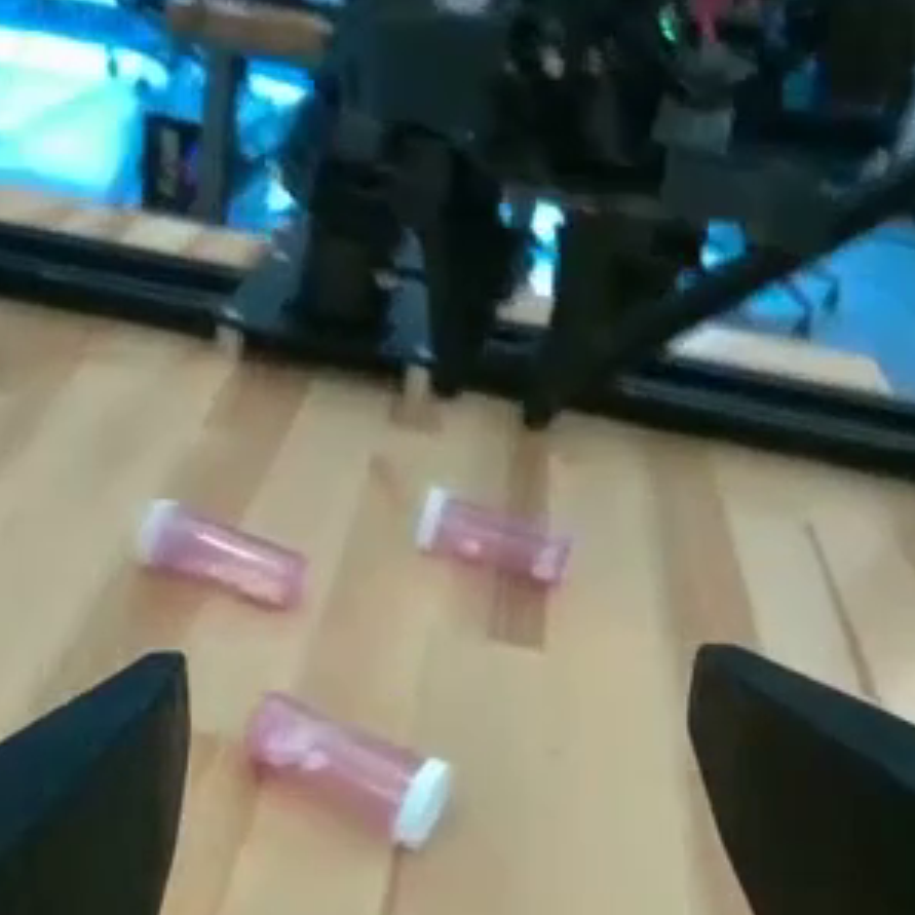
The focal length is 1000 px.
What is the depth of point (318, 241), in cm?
54.3
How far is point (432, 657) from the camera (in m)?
0.372
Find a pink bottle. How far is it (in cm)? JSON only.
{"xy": [361, 774], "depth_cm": 30.0}
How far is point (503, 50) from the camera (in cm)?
27.7
